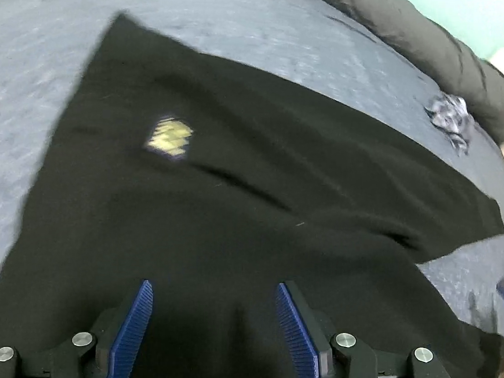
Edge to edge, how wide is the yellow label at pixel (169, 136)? 3.0 centimetres.
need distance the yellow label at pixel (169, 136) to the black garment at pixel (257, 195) 8.2 centimetres.
